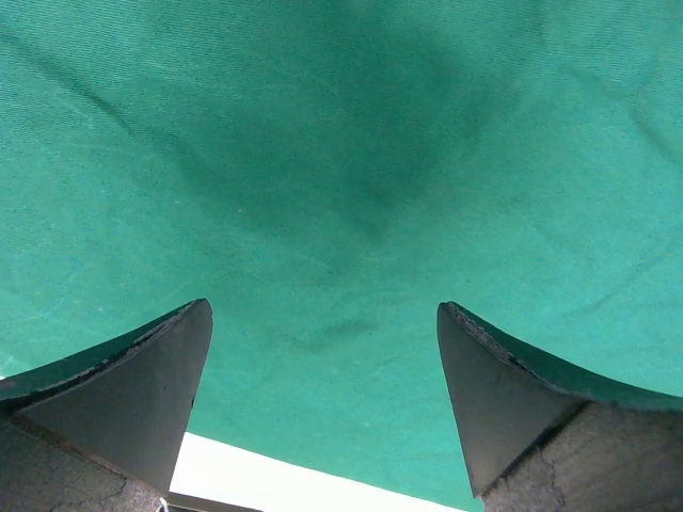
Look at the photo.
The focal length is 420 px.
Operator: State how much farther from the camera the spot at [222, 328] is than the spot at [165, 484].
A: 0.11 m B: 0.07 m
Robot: A
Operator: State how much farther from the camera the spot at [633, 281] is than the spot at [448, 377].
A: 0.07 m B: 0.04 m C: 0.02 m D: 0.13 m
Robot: A
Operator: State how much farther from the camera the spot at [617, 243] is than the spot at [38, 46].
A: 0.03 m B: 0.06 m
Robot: B
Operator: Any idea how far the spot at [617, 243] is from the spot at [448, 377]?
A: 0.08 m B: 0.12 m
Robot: B
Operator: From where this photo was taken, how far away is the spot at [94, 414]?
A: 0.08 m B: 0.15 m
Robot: A
